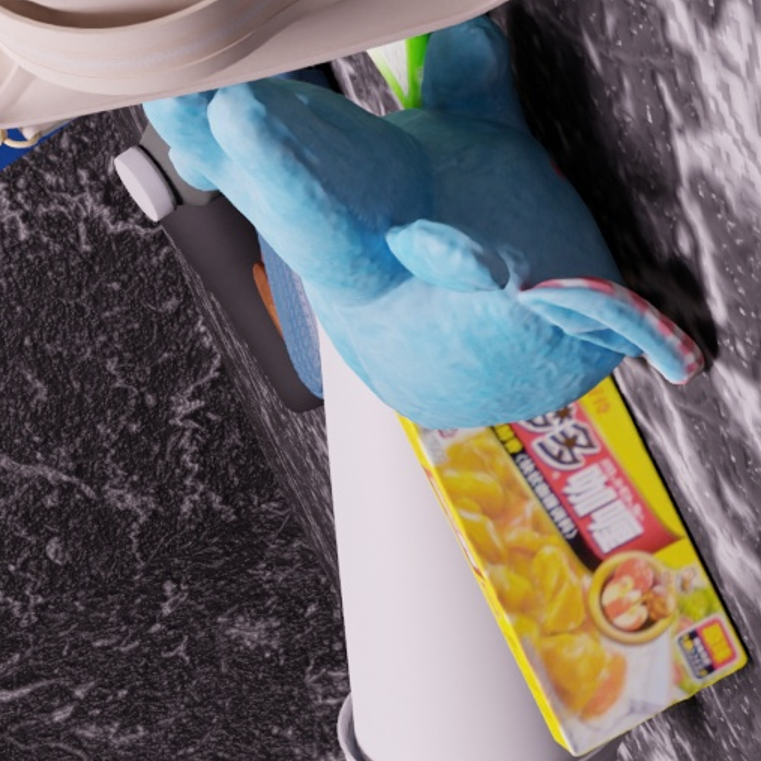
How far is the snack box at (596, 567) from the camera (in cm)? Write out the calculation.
Opposite edges: (412, 423), (575, 756)
Physical size ≈ 13.7 cm
Size in pixels = √((575 - 412)² + (756 - 423)²) = 371 px
Focal length ≈ 1380 px
Distance = focal length × physical size / size in pixels = 1380 × 13.7 / 371 = 51.0 cm
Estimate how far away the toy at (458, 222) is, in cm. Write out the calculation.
Opposite edges: (145, 105), (701, 366)
Physical size ≈ 19.0 cm
Size in pixels = √((701 - 145)² + (366 - 105)²) = 614 px
Distance = focal length × physical size / size in pixels = 1380 × 19.0 / 614 = 42.7 cm
